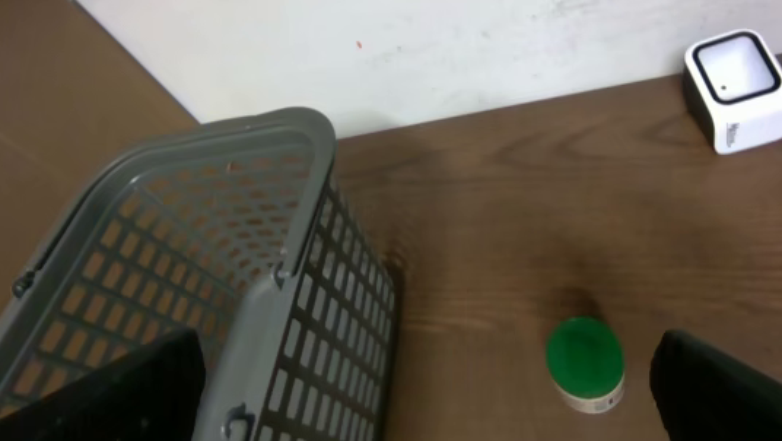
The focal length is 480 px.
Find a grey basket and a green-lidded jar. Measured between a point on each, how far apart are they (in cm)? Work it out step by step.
Grey basket: pixel (207, 240), depth ≈ 57.7 cm
Green-lidded jar: pixel (584, 348), depth ≈ 41.6 cm
Difference across the image ≈ 41.3 cm
Depth difference = 57.7 - 41.6 = 16.1 cm
Distance = √(difference across the image² + depth difference²) = √(41.3² + 16.1²) = 44.3 cm
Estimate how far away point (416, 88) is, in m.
0.725
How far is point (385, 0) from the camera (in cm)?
61.4
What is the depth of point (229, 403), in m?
0.577
